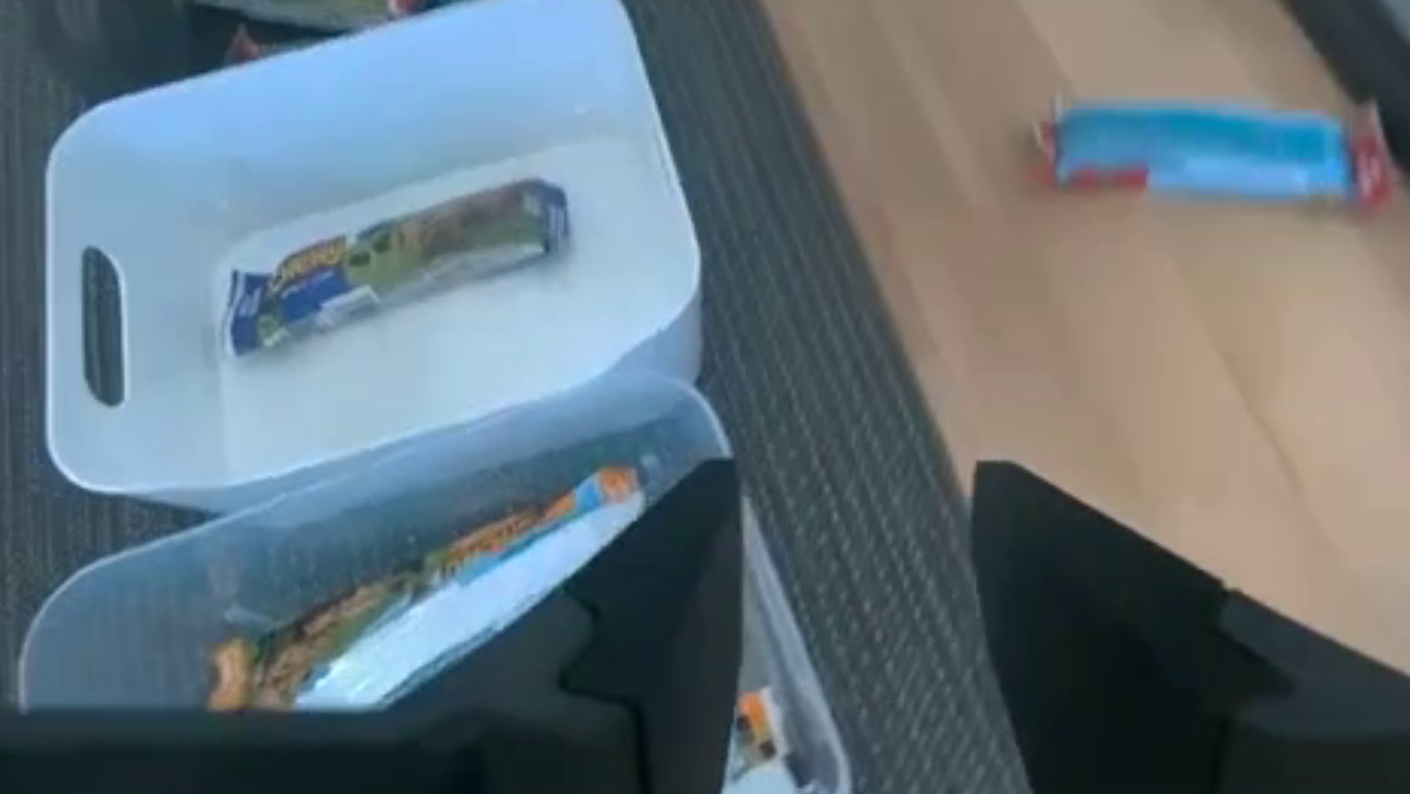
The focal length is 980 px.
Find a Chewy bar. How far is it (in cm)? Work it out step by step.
Pixel: (498, 228)
Edge pixels: (224, 317), (564, 206)
Span in pixels = √((564 − 224)² + (317 − 206)²) = 358 px
Actual span ≈ 13.4 cm
Depth = focal length × actual span ÷ span in pixels = 980 × 13.4 ÷ 358 = 36.7 cm
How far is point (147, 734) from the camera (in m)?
0.036
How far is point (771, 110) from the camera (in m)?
0.408
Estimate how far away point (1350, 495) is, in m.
0.333
